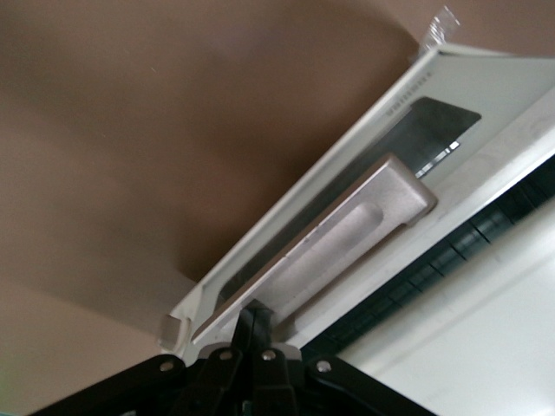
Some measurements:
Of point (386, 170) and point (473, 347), point (386, 170) is lower.
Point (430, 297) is twenty centimetres above the tabletop.
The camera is twenty-nine centimetres above the tabletop.
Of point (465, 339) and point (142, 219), point (465, 339) is higher.
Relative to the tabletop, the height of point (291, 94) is zero centimetres.
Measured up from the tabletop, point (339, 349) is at twenty centimetres.
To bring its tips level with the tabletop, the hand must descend nineteen centimetres.
